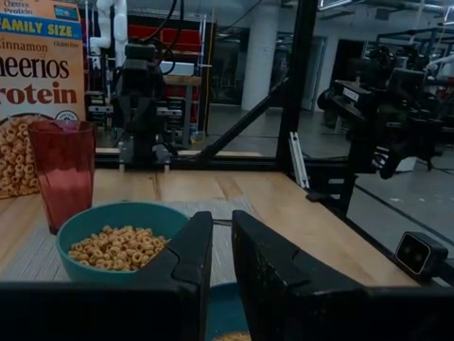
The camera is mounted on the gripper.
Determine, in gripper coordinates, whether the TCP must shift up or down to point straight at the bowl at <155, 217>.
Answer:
down
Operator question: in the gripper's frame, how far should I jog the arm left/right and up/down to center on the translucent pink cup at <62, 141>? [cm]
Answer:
left: 18.6 centimeters, then down: 4.0 centimeters
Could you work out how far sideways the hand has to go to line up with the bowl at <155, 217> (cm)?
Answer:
left: 6.9 centimeters
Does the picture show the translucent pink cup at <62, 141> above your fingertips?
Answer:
yes
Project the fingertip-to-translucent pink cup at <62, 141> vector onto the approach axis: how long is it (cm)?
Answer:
roughly 28.5 centimeters
